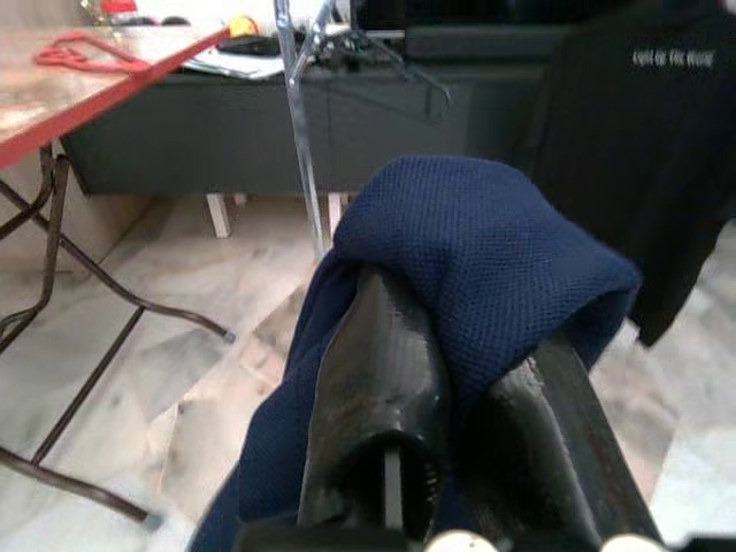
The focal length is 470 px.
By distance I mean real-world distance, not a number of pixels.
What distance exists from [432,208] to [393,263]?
0.011 meters

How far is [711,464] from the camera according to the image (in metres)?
0.895

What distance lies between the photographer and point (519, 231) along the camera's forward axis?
6.5 centimetres

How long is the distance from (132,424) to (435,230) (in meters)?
1.126

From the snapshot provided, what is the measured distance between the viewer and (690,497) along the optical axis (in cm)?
84.6

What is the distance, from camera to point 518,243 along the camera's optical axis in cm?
6.4

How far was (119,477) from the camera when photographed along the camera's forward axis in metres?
0.903

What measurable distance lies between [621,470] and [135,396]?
3.884ft

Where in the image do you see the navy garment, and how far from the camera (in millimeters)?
[495, 247], 63 millimeters

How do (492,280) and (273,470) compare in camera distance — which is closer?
(492,280)

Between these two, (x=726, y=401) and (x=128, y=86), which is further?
(x=726, y=401)

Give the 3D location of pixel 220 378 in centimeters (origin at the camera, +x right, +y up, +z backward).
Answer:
(-35.1, -26.3, -109.9)

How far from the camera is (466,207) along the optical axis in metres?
0.069

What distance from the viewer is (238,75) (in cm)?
116.1

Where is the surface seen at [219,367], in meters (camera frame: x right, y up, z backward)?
(-0.363, -0.242, -1.130)

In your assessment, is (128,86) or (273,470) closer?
(273,470)

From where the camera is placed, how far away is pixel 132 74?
0.559m
